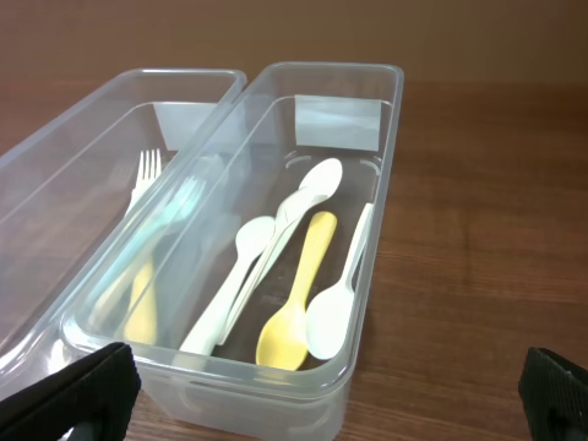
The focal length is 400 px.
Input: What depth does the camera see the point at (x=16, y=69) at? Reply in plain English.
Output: The camera is separated from the point at (x=16, y=69) by 71.1 cm.
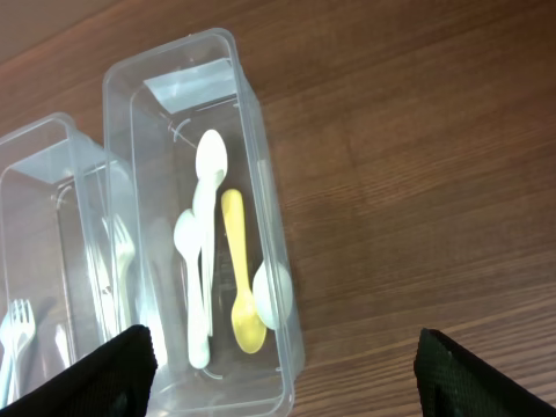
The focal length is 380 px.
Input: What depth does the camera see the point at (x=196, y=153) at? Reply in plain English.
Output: The camera is separated from the point at (x=196, y=153) by 42.5 cm.
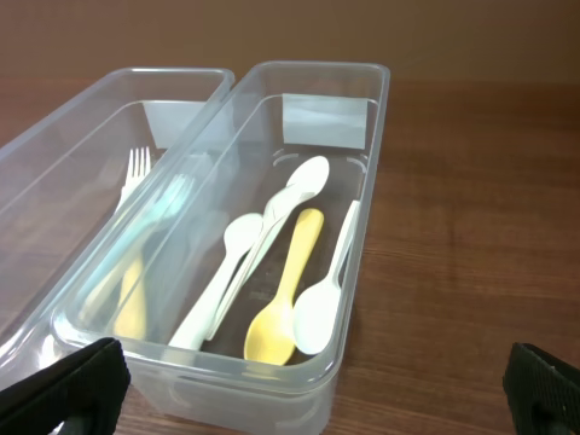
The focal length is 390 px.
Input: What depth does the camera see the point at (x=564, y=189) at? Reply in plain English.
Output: The camera is separated from the point at (x=564, y=189) by 36.7 cm.
